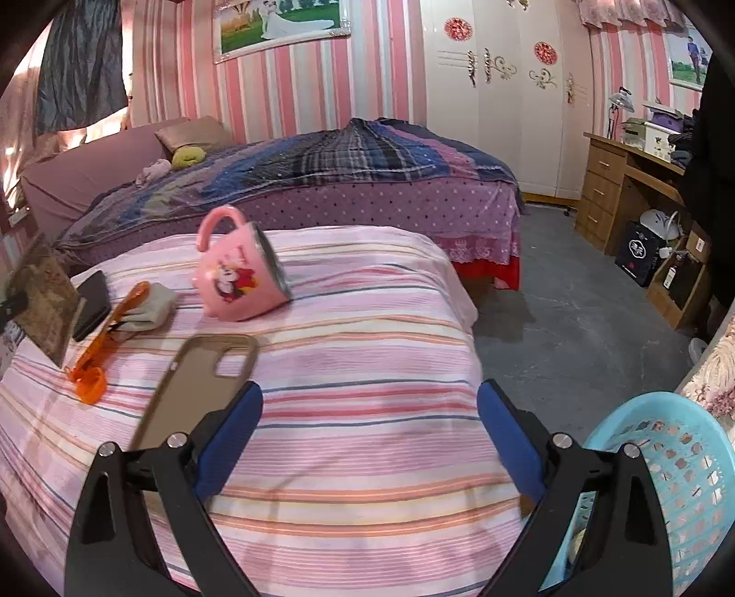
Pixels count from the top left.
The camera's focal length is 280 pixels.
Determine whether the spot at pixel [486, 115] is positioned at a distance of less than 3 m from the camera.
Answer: yes
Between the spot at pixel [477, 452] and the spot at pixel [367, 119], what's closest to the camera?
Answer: the spot at pixel [477, 452]
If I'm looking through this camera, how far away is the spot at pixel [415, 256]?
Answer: 0.31 m
